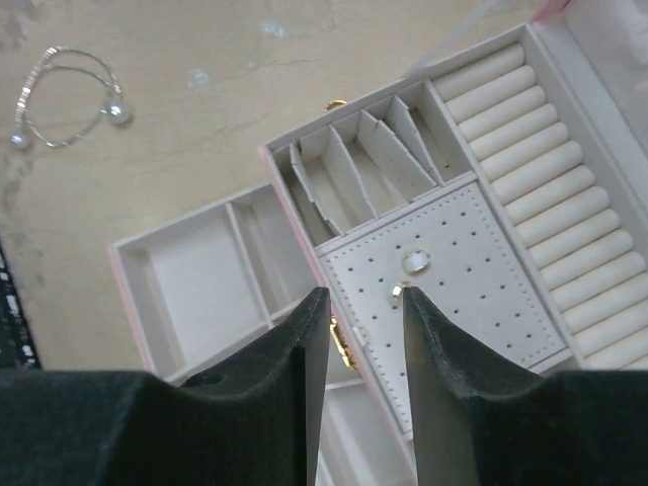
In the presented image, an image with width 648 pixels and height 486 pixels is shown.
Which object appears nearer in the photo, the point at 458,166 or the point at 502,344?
the point at 502,344

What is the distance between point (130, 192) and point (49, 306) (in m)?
0.10

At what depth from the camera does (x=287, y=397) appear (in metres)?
0.07

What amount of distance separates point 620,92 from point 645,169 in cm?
4.3

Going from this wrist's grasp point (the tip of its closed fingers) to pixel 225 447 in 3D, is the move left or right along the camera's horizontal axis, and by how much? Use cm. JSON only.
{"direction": "left", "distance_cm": 2.6}

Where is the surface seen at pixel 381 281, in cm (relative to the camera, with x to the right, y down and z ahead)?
(3.1, 2.1, 23.2)

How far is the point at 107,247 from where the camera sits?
303 millimetres

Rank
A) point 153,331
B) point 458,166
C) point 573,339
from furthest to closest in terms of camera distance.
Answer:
point 153,331 → point 458,166 → point 573,339

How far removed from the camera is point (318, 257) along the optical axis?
0.768 ft

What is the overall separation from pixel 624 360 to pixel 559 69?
16.2cm

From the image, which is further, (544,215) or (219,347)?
(219,347)

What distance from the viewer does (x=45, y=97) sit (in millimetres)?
361

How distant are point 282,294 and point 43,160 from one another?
0.697 ft

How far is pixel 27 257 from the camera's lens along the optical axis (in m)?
0.34

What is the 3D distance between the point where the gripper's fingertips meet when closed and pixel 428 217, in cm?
10.1

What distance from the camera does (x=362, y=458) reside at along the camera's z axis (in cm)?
28.1

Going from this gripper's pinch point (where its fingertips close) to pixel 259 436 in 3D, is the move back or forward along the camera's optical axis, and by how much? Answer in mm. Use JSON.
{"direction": "back", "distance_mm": 93}

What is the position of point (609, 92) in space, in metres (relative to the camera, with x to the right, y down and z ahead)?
(0.155, -0.082, 0.224)

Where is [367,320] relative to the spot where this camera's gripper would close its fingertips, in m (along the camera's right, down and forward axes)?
(0.009, 0.023, 0.081)

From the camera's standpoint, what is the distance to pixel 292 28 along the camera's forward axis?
0.34 m

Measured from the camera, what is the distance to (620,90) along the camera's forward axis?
217 mm

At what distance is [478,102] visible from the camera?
9.74 inches

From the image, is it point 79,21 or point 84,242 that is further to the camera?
point 79,21

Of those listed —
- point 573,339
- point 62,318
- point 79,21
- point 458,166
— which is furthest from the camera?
point 79,21

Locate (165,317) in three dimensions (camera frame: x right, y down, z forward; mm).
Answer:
(-108, 52, 315)

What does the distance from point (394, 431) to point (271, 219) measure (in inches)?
6.43

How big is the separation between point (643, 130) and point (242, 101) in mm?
264
